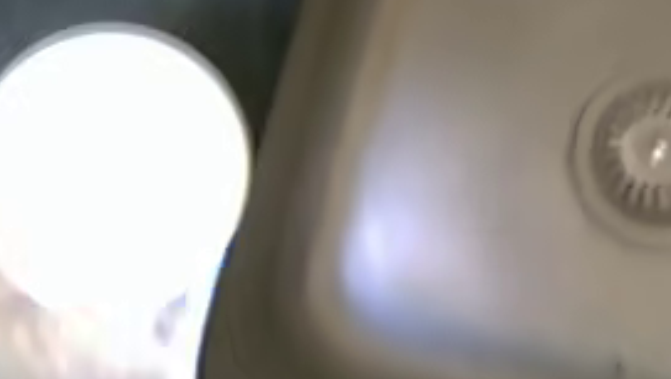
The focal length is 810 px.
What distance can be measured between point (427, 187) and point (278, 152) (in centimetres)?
5.7

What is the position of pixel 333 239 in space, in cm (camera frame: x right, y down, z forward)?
(-0.1, 1.8, 30.4)

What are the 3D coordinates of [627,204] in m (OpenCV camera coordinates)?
(0.107, 0.005, 0.303)

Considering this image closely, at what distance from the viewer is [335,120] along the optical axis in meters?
0.29

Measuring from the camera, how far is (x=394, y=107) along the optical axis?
296 mm

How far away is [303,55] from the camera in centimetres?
29.1

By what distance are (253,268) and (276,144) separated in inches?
1.77

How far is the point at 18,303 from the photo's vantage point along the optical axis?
0.30 metres

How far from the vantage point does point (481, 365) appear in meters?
0.31

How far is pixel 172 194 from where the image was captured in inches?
8.27

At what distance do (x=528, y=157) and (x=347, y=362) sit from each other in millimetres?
102

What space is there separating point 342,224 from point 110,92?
12.1cm

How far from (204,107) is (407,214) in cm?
11.8

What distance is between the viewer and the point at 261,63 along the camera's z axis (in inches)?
11.45

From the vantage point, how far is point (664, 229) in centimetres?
30.4

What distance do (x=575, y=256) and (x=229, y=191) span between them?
152 millimetres

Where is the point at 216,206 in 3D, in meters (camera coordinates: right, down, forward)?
(-0.031, 0.004, 0.211)

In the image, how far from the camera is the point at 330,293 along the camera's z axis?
0.31m
